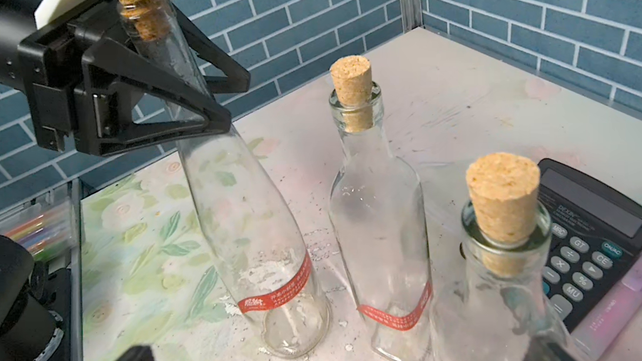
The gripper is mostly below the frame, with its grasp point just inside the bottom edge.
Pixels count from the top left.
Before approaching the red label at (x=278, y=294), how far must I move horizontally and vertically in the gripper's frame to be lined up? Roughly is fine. left by 4 centimeters, down by 16 centimeters
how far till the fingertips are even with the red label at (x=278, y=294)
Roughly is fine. ~17 centimeters
